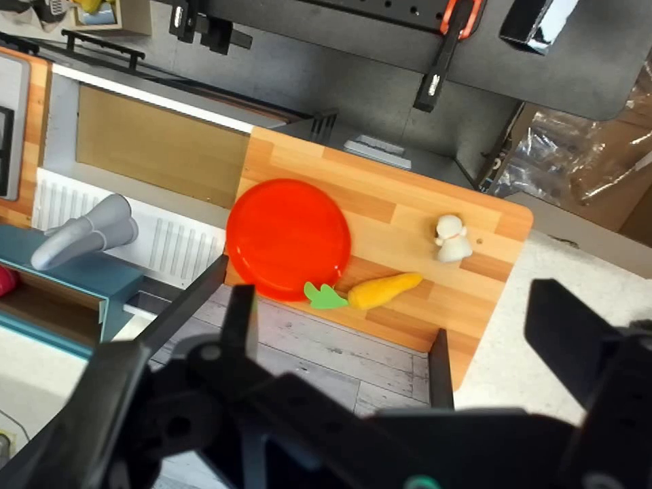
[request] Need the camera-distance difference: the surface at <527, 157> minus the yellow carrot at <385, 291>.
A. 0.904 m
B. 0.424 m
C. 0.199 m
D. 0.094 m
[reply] B
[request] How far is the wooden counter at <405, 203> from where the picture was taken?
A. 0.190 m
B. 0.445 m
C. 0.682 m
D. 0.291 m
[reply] C
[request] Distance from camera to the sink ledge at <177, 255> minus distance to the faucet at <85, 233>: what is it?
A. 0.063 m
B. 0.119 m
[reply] B
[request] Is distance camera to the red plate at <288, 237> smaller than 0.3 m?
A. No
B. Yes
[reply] A
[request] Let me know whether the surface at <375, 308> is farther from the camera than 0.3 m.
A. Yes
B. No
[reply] A
